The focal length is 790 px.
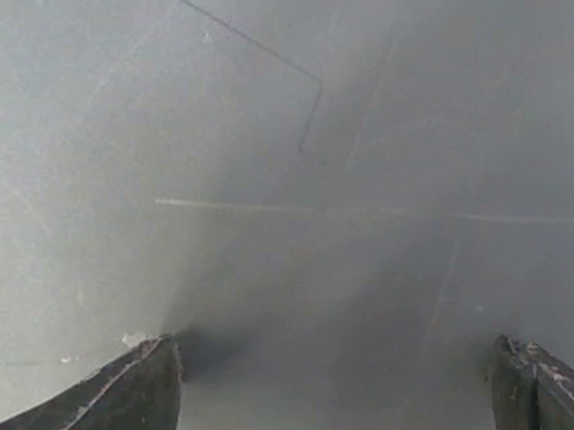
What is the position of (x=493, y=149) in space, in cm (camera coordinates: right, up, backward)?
(3.8, 1.2, -14.3)

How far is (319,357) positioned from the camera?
0.15 meters

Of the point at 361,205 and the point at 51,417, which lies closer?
the point at 51,417

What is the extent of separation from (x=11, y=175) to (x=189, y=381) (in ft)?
0.17

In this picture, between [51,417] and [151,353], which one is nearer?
[51,417]

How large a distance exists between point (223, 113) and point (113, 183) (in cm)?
2.5

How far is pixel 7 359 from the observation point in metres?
0.16

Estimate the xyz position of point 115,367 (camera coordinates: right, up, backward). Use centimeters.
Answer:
(-2.8, -2.5, -12.8)

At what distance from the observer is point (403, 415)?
152 millimetres

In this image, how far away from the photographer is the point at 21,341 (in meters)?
0.16

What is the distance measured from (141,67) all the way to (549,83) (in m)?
0.07

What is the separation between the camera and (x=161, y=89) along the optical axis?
0.481 feet

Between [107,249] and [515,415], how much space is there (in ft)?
0.27

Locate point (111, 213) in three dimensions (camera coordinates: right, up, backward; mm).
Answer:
(-33, 0, -151)

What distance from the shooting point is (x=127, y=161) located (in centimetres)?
14.9

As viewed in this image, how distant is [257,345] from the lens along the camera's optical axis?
0.15 m

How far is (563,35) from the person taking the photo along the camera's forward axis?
13.9 cm

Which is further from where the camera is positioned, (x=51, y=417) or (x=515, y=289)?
(x=515, y=289)

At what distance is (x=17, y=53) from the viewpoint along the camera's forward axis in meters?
0.15

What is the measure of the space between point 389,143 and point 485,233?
2.5cm
